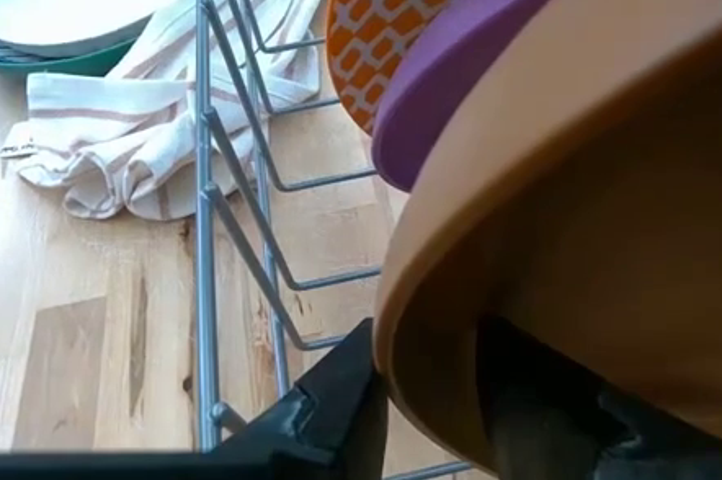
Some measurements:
Is the paper tag near x=17, y=149 positioned less than 970 mm from the arm's fingertips? yes
Which way should the end effector shift to line up with the brown plate near x=652, y=209, left or right? right
how far sideways is the striped cloth near x=108, y=126 from the tool tip 200 mm to the left
Lateral offset, tool tip to the purple plate near x=456, y=48? 10 mm to the right
How far must the end effector move forward until its tips are level with the brown plate near x=652, y=209? approx. 9 mm
